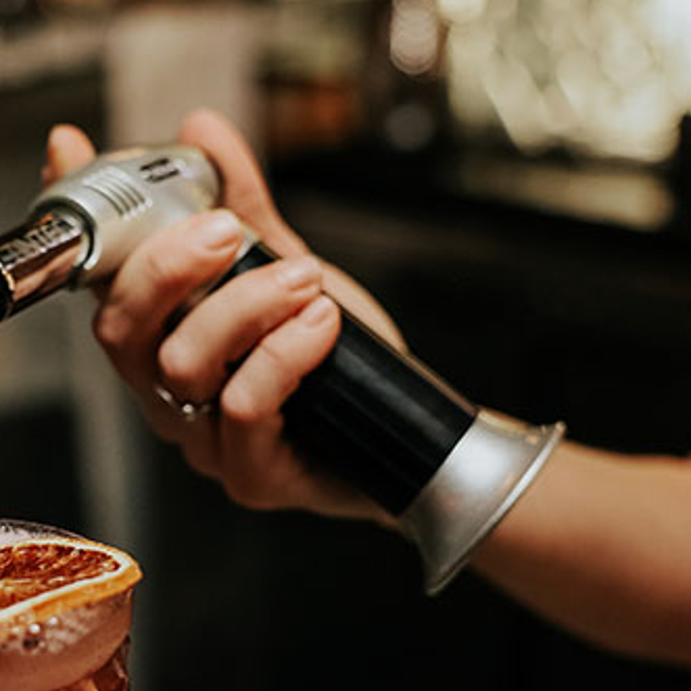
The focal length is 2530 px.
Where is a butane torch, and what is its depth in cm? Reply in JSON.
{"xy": [330, 406], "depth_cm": 72.4}
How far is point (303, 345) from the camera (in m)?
0.72
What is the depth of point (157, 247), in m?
0.74
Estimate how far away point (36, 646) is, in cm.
54.1
